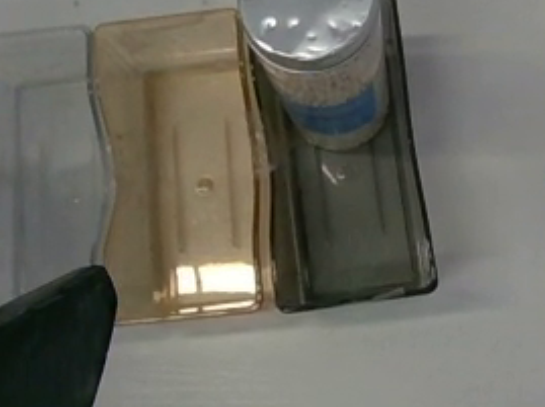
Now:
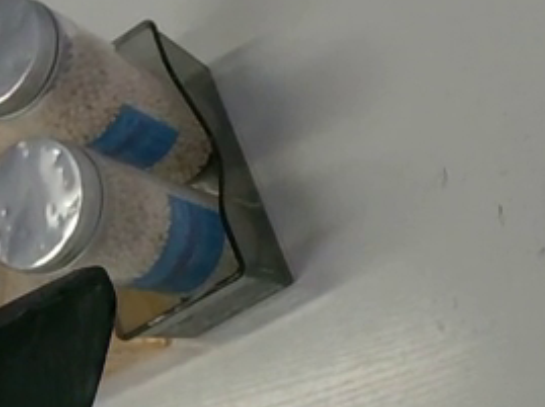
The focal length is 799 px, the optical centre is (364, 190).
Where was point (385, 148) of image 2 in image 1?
out of view
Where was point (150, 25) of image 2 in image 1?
out of view
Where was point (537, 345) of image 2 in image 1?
out of view
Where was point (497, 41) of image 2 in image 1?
out of view
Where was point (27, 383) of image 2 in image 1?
on the gripper
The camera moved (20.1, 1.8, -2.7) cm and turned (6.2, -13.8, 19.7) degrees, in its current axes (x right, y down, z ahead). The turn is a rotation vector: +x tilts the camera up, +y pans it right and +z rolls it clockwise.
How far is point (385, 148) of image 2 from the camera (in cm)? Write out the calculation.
Match in image 1: out of view, so can't triangulate
Estimated depth ≈ 44.1 cm
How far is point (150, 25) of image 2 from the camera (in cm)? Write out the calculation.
Match in image 1: out of view, so can't triangulate
Estimated depth ≈ 43.6 cm
